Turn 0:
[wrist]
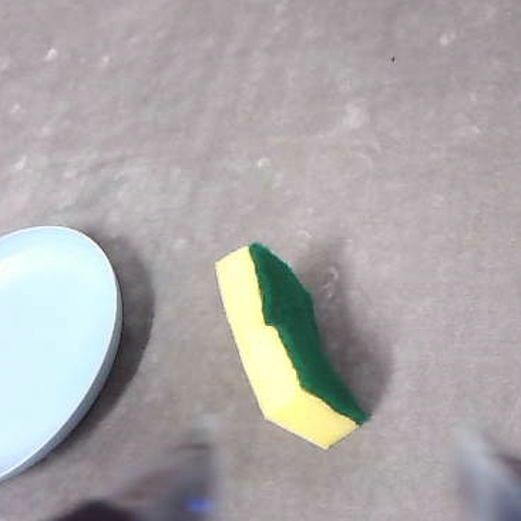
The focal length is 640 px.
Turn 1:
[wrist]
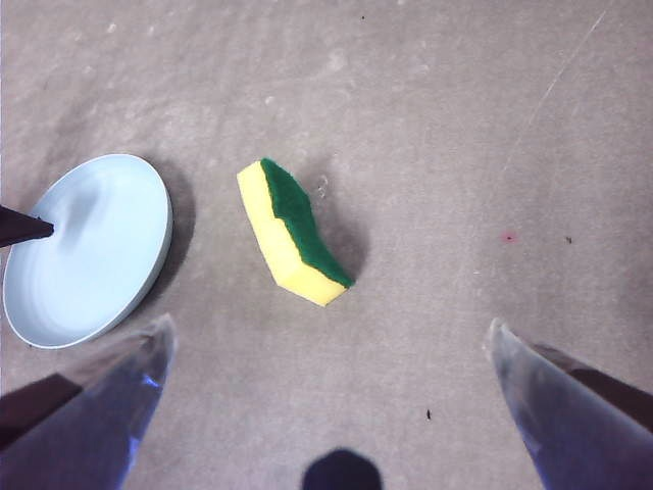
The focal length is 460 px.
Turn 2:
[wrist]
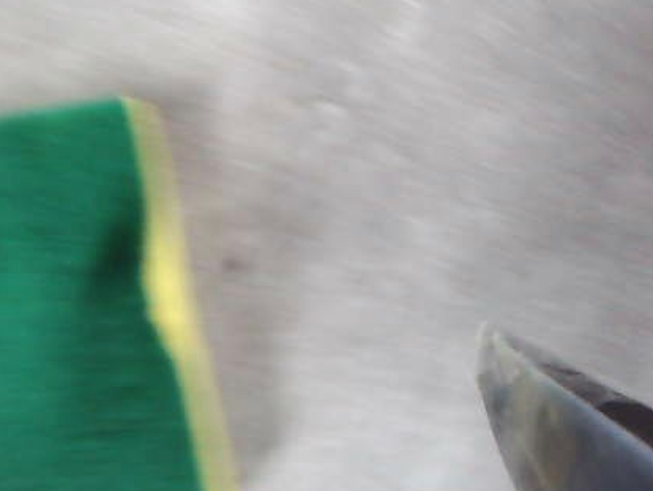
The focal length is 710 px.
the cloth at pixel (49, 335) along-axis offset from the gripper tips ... 3.5cm
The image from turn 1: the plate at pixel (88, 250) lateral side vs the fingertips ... Left
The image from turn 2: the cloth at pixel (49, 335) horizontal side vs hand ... Left
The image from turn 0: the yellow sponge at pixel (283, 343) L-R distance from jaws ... Left: 2.7cm
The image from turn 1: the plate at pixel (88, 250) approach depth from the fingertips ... 31.3cm
